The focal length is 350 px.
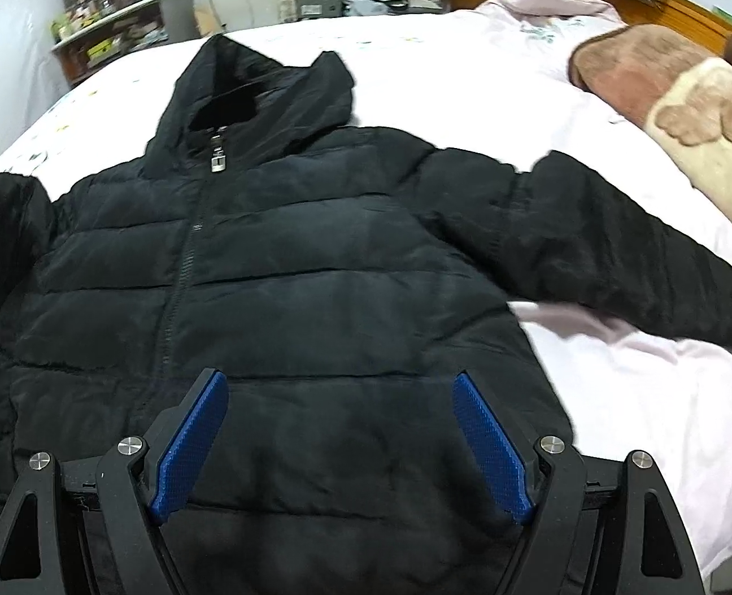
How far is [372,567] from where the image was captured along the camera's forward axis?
0.407ft

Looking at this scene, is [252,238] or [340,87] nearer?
[252,238]

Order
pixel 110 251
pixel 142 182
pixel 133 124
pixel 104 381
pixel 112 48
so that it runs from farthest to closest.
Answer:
pixel 112 48, pixel 133 124, pixel 142 182, pixel 110 251, pixel 104 381

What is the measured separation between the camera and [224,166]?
319 mm

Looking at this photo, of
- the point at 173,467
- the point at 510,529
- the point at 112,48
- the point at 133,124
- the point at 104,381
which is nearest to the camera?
the point at 173,467

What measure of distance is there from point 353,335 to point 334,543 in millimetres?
115

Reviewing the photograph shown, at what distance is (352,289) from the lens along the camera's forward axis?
22.3 cm

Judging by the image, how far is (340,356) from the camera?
19.2cm

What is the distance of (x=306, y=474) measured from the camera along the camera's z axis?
151 mm

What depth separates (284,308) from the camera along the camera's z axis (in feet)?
0.702

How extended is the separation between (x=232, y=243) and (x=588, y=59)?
31.10 inches

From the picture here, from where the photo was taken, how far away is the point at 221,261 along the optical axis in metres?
0.242

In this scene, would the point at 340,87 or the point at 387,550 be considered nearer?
the point at 387,550

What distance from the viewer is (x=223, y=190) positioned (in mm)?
294

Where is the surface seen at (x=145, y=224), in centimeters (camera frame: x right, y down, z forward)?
(-20.1, -6.6, 26.7)

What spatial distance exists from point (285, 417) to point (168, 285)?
0.141 meters

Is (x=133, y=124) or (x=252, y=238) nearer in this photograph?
(x=252, y=238)

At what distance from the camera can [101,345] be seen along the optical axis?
195 millimetres

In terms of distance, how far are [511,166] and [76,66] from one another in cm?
211.7

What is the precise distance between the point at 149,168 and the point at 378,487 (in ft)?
1.250

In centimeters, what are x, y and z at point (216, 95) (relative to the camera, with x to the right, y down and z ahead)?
(-19.9, -27.5, 38.3)

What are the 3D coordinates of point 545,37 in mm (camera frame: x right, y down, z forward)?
(574, -776, 729)

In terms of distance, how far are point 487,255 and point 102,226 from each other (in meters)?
0.345
